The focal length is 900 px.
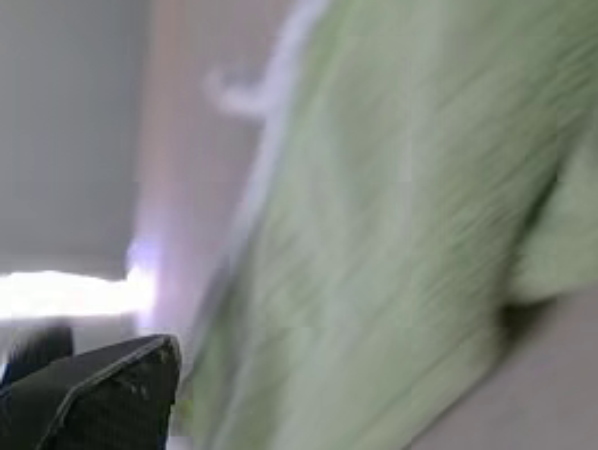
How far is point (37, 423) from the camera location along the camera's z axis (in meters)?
0.070

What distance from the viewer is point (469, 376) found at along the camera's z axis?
175mm

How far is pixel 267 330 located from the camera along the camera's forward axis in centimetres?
29.9

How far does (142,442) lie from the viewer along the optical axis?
9.0cm

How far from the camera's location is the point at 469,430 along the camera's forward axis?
0.180m
